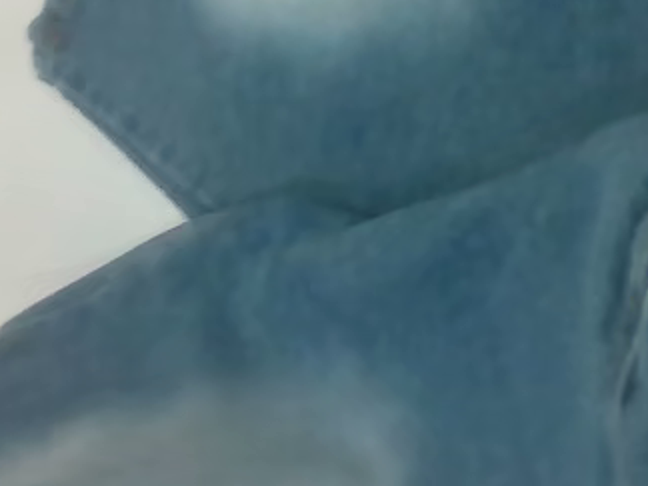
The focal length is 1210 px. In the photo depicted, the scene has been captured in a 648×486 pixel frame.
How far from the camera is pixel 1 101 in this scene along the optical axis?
0.593 meters

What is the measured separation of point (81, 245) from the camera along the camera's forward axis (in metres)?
0.522

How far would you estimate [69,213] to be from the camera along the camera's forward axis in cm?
53.5

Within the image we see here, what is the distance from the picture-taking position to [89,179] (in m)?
0.525

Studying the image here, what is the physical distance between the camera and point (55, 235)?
0.541 metres

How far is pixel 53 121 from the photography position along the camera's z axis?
55.3cm
